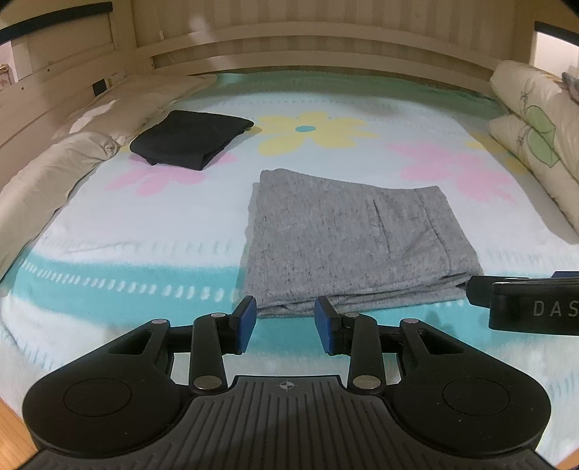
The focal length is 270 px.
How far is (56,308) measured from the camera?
281mm

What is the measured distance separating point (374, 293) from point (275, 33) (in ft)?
3.814

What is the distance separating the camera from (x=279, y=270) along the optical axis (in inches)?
11.99

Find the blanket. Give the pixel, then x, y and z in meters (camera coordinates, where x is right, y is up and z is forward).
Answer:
(126, 235), at (-0.247, 0.019, 0.380)

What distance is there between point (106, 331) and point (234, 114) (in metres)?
0.687

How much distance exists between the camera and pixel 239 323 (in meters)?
0.105

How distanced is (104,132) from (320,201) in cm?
63.9

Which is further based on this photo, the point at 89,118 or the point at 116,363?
the point at 89,118

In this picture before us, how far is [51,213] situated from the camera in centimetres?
43.1

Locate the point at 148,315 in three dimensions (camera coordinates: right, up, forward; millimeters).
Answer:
(-156, -79, 281)

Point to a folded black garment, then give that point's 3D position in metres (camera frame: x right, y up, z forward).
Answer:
(188, 142), at (-0.203, 0.224, 0.531)

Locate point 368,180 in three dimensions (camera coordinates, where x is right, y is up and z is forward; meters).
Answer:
(0.153, 0.119, 0.455)

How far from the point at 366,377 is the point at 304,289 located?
0.215 m

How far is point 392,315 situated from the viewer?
0.887 ft

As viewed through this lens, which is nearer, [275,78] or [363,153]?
[363,153]

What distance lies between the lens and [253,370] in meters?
0.238

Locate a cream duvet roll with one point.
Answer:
[47,173]

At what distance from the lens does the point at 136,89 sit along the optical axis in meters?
0.815

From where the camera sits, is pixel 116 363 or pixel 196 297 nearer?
pixel 116 363

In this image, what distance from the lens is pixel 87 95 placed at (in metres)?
0.739
